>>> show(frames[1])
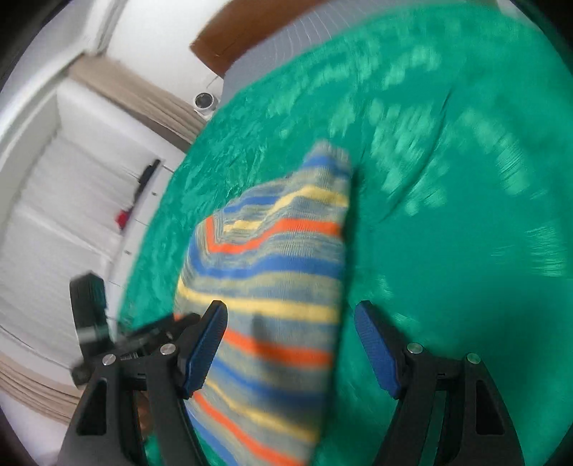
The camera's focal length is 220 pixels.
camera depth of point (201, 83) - 1.50 meters
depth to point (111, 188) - 1.82 meters
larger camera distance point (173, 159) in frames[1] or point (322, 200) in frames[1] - point (173, 159) in frames[1]
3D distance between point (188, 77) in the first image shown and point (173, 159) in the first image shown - 0.85 meters
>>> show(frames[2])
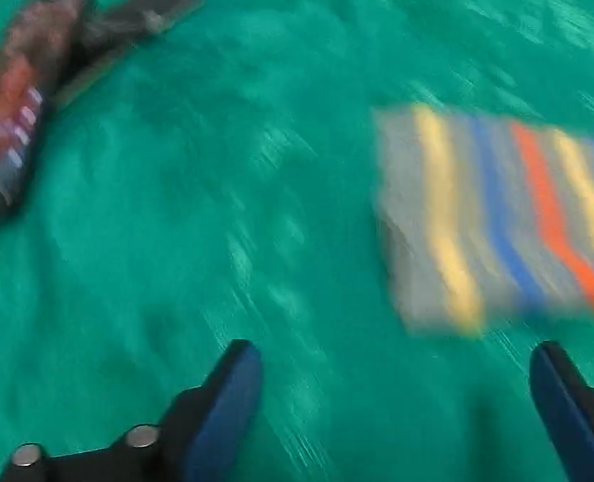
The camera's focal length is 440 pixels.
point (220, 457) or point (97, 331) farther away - point (97, 331)
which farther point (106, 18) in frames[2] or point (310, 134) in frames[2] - point (106, 18) in frames[2]
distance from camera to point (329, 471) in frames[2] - 0.13 meters
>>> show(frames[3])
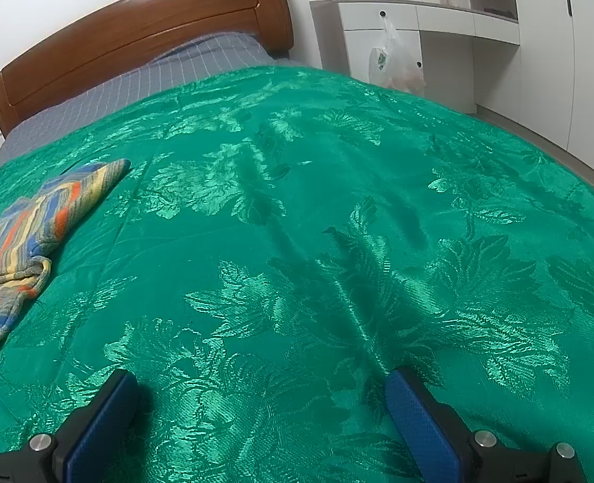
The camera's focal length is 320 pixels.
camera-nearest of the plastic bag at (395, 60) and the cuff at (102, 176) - the cuff
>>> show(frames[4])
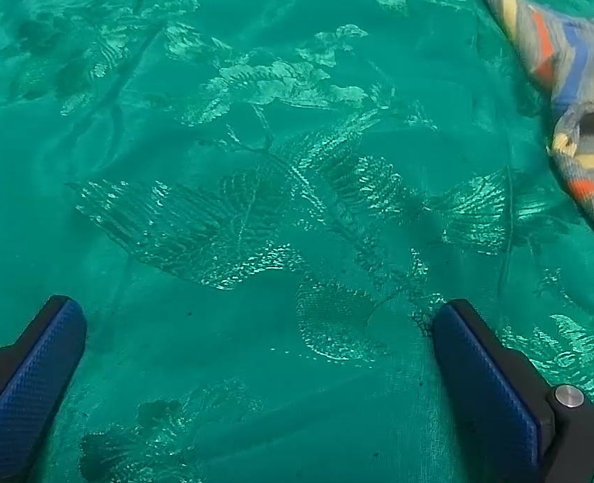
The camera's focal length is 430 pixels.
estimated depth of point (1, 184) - 0.11 meters
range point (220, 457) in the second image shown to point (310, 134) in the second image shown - 0.15 meters
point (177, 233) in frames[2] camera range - 0.18 meters
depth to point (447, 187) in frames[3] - 0.17 meters
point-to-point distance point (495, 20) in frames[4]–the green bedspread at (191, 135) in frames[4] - 0.21 meters
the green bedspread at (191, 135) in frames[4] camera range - 0.13 meters
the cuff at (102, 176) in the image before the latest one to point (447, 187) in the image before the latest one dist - 0.27 meters
